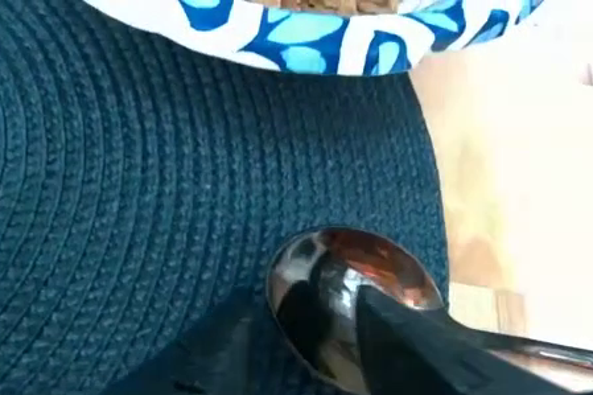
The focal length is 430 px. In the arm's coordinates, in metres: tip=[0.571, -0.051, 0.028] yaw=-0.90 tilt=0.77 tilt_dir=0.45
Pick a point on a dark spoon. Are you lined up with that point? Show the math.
Dark spoon: pixel (345, 301)
Where the gripper would land if it went straight down: (309, 311)
Error right in the picture: about 0.009 m
Error up in the picture: about 0.002 m
Picture right, in the arm's axes = (cos(yaw), sin(yaw)) = (cos(-0.90), sin(-0.90)) = (0.622, -0.783)
Picture up, in the arm's axes = (-sin(yaw), cos(yaw)) = (0.783, 0.622)
Move = error right * picture right + error up * picture up = 0.009 * (0.622, -0.783) + 0.002 * (0.783, 0.622) = (0.007, -0.006) m
Target = tip + move = (0.571, -0.051) + (0.007, -0.006) = (0.578, -0.057) m
Length of the move = sqrt(0.007^2 + (-0.006)^2) = 0.009 m
Lined up (within 0.02 m)? 0.009 < 0.02, so yes
